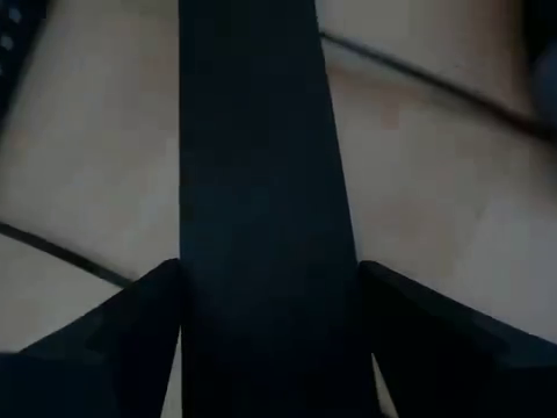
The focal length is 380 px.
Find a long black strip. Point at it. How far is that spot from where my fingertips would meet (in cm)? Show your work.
Where the fingertips would meet: at (271, 274), depth ≈ 10.9 cm
Long black strip: at (276, 360), depth ≈ 9.3 cm
Forward = object depth − fingertip depth = 9.3 − 10.9 = -1.6 cm
Right of the fingertips ≈ 0.0 cm
Down from the fingertips ≈ 1.9 cm
Straight-line distance = √(forward² + right² + down²) = √((-1.6)² + 0.0² + 1.9²) = 2.5 cm
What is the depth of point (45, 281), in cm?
18.4
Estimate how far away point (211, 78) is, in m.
0.123
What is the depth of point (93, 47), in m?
0.205
